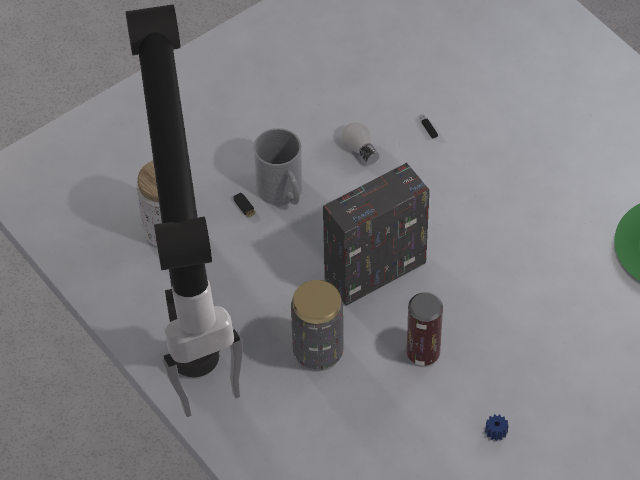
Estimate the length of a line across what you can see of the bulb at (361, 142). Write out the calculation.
True span ≈ 7.8 cm
Edges: (345, 126), (377, 158)
Apparent span = √((377 - 345)² + (158 - 126)²) = 45 px
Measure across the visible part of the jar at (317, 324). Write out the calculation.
True span ≈ 7.6 cm
Edges: (292, 325), (342, 324)
Apparent span = √((342 - 292)² + (325 - 324)²) = 50 px
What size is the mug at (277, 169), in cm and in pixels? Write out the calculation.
True span ≈ 12.7 cm
Edges: (276, 128), (279, 204)
Apparent span = √((279 - 276)² + (204 - 128)²) = 76 px
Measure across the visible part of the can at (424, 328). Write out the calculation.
True span ≈ 5.2 cm
Edges: (407, 328), (441, 329)
Apparent span = √((441 - 407)² + (329 - 328)²) = 34 px
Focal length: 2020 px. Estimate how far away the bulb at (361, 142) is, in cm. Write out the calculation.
Distance from the camera = focal length × true span / apparent span = 2020 × 7.8 / 45 = 350.1 cm
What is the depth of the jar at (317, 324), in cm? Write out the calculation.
Distance from the camera = focal length × true span / apparent span = 2020 × 7.6 / 50 = 307.0 cm
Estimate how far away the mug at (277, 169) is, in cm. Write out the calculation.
Distance from the camera = focal length × true span / apparent span = 2020 × 12.7 / 76 = 337.6 cm
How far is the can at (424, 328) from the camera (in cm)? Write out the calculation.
Distance from the camera = focal length × true span / apparent span = 2020 × 5.2 / 34 = 308.9 cm
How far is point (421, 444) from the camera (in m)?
3.082
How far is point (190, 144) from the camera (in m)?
3.432
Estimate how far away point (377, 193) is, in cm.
311.6
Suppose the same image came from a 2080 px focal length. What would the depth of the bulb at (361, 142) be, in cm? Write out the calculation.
Distance from the camera = focal length × true span / apparent span = 2080 × 7.8 / 45 = 360.5 cm
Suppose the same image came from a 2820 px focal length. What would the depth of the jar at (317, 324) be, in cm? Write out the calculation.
Distance from the camera = focal length × true span / apparent span = 2820 × 7.6 / 50 = 428.6 cm
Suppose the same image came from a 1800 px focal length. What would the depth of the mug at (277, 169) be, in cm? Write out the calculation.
Distance from the camera = focal length × true span / apparent span = 1800 × 12.7 / 76 = 300.8 cm
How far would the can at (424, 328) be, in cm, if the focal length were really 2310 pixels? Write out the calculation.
Distance from the camera = focal length × true span / apparent span = 2310 × 5.2 / 34 = 353.3 cm
